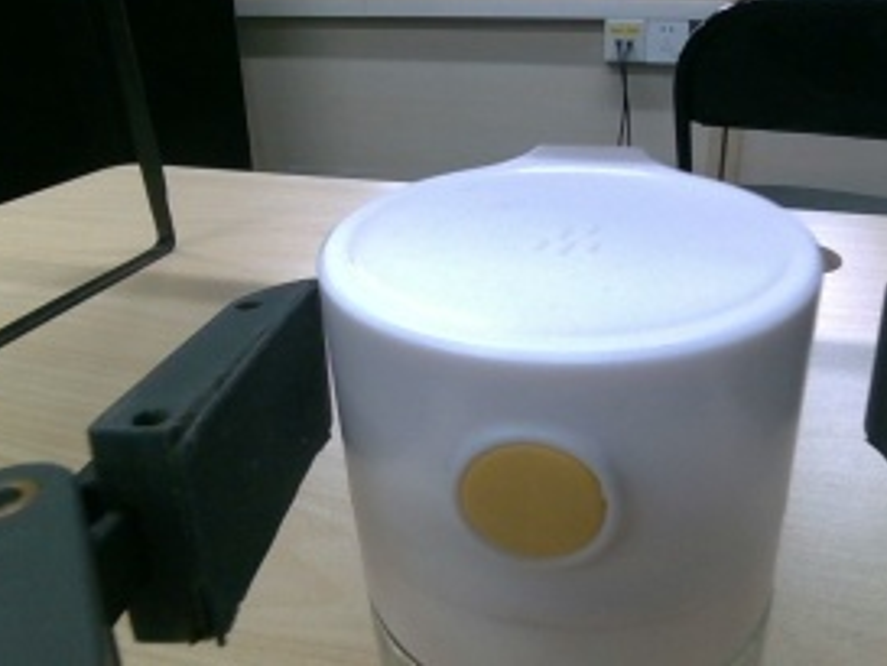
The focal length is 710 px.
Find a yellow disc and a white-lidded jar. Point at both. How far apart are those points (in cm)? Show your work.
Yellow disc: pixel (534, 501), depth ≈ 6.7 cm
White-lidded jar: pixel (573, 287), depth ≈ 7.3 cm
Offset in the image plane ≈ 2.1 cm
Depth offset = 7.3 - 6.7 = 0.6 cm
Straight-line distance = √(offset in the image plane² + depth offset²) = √(2.1² + 0.6²) = 2.2 cm
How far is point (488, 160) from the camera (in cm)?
161.1
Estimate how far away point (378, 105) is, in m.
1.622
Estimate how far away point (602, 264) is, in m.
0.078
